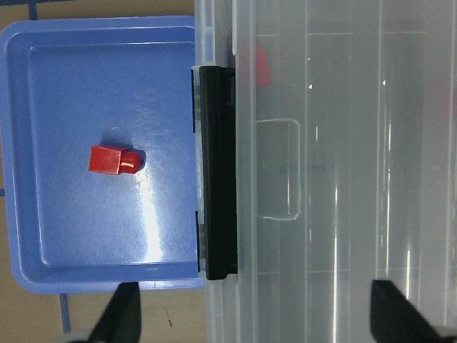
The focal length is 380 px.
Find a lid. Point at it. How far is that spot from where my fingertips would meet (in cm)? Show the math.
Where the fingertips would meet: pixel (257, 284), depth ≈ 16.0 cm
Lid: pixel (84, 84), depth ≈ 47.6 cm
Forward = object depth - fingertip depth = 47.6 - 16.0 = 31.6 cm
Right of the fingertips ≈ -19.6 cm
Down from the fingertips ≈ -13.8 cm
Distance = √(forward² + right² + down²) = √(31.6² + (-19.6)² + (-13.8)²) = 39.7 cm
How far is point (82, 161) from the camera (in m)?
0.483
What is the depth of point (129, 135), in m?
0.481
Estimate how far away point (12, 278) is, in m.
0.492
